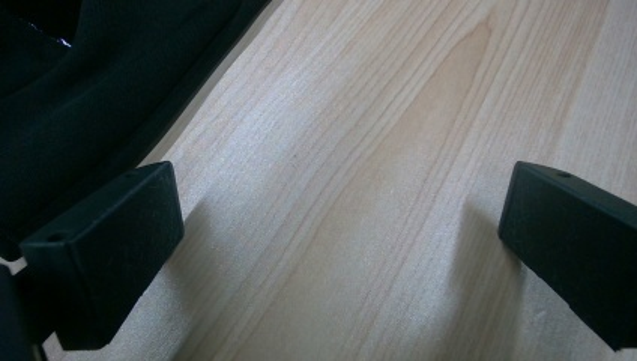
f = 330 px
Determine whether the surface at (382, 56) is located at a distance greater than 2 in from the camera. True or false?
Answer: True.
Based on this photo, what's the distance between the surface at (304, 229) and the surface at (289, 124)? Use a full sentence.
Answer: The estimated distance from the surface at (289, 124) to the surface at (304, 229) is 3.6 cm.
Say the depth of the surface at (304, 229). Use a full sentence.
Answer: Seen from the camera, the surface at (304, 229) lies at a depth of 9.5 cm.
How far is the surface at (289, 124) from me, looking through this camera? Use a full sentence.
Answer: The distance between the lens and the surface at (289, 124) is 10.9 cm.
